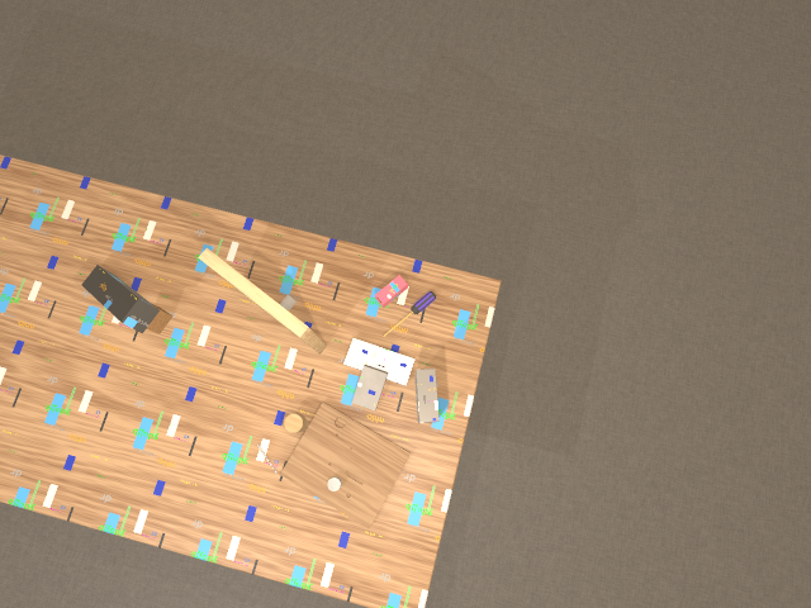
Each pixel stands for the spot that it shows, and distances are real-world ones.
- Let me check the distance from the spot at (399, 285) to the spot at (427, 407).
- 0.26 meters
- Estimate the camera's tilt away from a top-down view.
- 12°
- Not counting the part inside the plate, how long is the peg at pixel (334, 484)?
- 0.02 meters
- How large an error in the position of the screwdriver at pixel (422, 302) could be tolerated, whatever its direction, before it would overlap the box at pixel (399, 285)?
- 0.03 meters
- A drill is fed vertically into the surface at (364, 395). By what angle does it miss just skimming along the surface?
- 73°
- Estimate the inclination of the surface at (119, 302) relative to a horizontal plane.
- 36°
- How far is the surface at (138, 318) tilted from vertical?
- 36°
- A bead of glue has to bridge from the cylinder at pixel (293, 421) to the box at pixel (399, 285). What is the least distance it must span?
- 0.25 meters
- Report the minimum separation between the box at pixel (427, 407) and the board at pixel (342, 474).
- 0.05 meters
